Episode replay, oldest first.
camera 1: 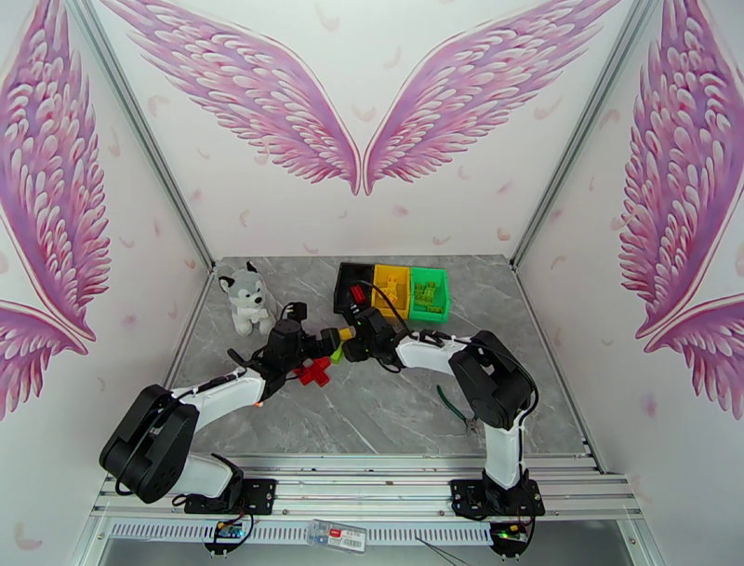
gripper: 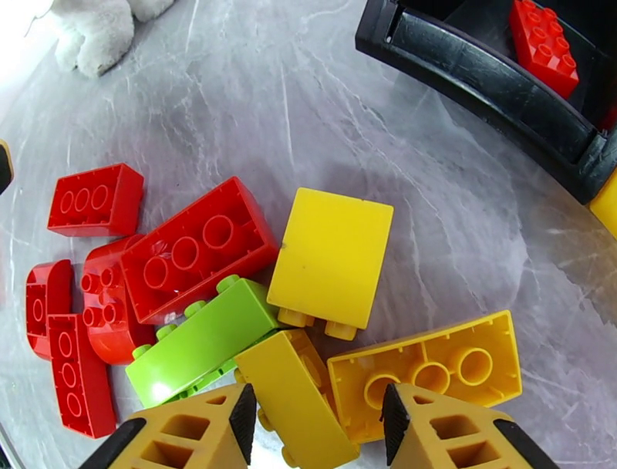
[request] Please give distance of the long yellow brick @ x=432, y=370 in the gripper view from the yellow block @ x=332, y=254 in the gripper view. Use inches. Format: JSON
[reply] {"value_in": 2.0}
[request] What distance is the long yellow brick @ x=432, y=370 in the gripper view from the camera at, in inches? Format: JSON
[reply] {"value_in": 3.7}
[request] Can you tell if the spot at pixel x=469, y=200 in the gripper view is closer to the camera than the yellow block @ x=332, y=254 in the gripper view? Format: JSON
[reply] {"value": false}
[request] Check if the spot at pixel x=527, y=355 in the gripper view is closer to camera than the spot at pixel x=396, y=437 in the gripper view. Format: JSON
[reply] {"value": false}
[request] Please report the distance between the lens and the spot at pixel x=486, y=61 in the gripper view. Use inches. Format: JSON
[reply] {"value_in": 3.8}
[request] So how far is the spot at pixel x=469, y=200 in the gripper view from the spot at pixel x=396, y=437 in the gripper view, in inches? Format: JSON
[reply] {"value_in": 3.8}
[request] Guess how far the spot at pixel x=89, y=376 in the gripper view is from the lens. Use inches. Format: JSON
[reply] {"value_in": 4.6}
